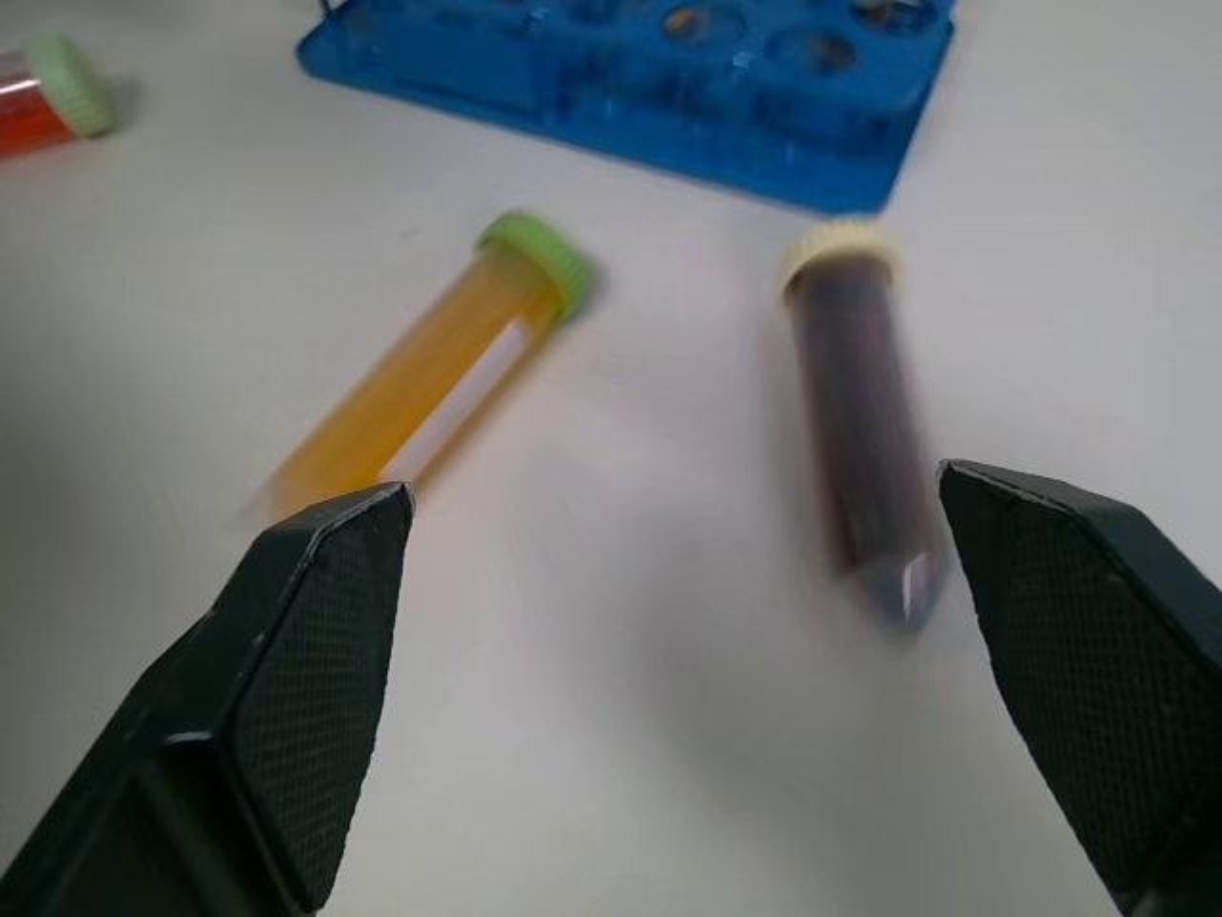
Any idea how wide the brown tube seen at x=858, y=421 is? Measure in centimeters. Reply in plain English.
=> A grasp on the brown tube seen at x=858, y=421 requires a jaw opening of about 2.7 cm.
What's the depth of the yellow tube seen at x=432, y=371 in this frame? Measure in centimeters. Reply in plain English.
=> The yellow tube seen at x=432, y=371 has a depth from the camera of 20.5 cm.
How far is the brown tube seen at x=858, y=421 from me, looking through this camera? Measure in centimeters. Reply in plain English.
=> The range from the camera to the brown tube seen at x=858, y=421 is 18.9 cm.
